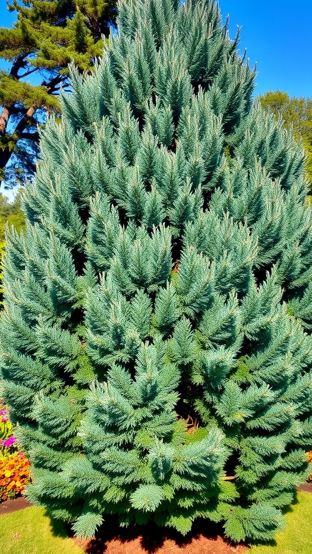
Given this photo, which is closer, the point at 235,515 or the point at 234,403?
the point at 234,403

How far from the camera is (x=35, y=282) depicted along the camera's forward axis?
3.00 metres

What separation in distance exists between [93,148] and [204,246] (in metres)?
1.66

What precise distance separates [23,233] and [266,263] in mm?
2822

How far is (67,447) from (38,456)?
279mm

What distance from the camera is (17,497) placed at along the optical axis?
4967 mm

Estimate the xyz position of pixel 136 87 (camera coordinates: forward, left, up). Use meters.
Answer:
(3.38, 0.22, 2.14)

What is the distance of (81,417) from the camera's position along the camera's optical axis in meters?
3.07

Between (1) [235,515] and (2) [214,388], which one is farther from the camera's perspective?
(1) [235,515]

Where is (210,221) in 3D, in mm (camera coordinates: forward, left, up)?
(2996, -537, 555)

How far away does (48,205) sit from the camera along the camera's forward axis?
10.7ft

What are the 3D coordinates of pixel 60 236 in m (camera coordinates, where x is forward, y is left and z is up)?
(3.13, 0.97, 0.41)

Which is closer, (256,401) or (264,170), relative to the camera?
(256,401)

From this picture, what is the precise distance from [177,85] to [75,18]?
1199 cm

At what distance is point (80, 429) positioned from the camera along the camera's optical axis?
2.64 metres

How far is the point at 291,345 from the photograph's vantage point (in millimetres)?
3102

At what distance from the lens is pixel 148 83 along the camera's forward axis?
3.41 meters

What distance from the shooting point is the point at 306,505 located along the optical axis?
453 centimetres

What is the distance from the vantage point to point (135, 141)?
3.15 m

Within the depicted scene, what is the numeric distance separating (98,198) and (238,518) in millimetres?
3792

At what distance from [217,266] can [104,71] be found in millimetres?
2572
